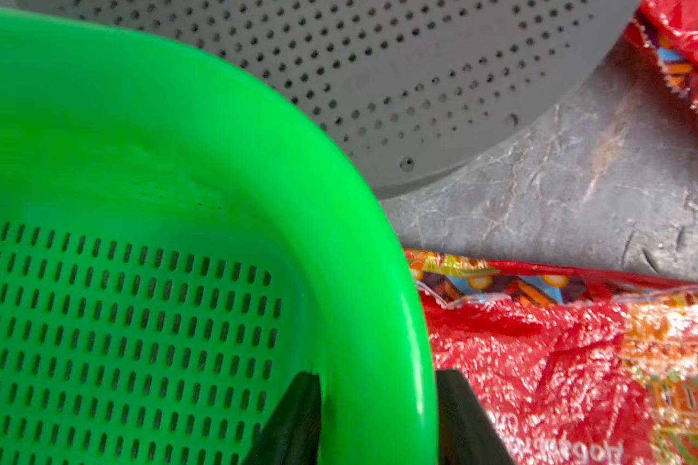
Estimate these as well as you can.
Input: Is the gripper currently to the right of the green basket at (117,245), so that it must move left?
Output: yes
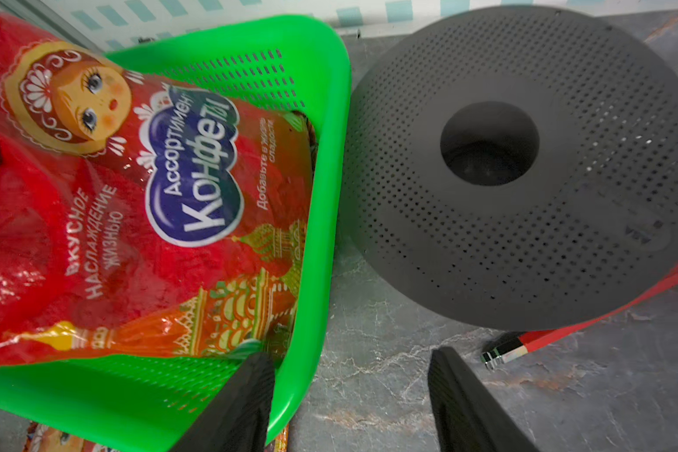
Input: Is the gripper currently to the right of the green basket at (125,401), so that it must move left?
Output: yes
